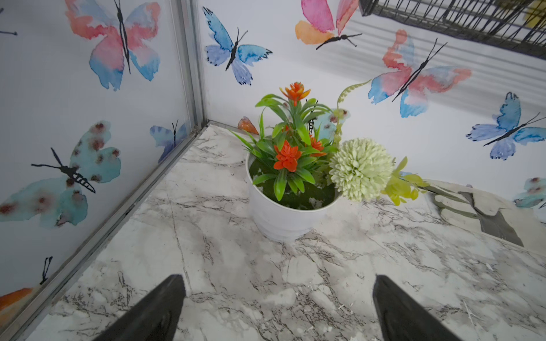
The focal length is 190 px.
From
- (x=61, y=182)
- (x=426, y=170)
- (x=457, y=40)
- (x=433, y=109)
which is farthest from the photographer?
(x=426, y=170)

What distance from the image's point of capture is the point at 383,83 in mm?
366

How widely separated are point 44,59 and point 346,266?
1.451 feet

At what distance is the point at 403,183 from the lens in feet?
0.76

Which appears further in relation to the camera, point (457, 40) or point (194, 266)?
point (457, 40)

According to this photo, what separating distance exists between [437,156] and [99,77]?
62.9cm

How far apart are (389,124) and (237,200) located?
348mm

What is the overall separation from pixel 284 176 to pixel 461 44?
1.195ft

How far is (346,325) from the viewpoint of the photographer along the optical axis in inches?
9.66

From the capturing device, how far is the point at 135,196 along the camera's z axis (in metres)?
0.35

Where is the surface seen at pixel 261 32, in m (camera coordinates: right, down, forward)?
(-0.020, -0.238, 0.361)

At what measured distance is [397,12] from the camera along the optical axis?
28.9 centimetres

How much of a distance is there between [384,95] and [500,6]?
0.16m

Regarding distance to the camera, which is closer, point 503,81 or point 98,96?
point 98,96

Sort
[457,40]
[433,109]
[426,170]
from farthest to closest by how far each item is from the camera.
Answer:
[426,170], [433,109], [457,40]

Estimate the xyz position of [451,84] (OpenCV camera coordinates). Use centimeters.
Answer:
(31.8, -14.4, 34.4)

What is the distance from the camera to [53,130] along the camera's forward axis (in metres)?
0.24

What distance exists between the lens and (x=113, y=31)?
269 millimetres

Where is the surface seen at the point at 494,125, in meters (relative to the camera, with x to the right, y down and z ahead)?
(0.426, -0.081, 0.369)

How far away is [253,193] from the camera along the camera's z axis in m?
0.23

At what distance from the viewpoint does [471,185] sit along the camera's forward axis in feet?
1.48

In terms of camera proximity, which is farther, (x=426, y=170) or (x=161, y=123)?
(x=426, y=170)

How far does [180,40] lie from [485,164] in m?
0.68
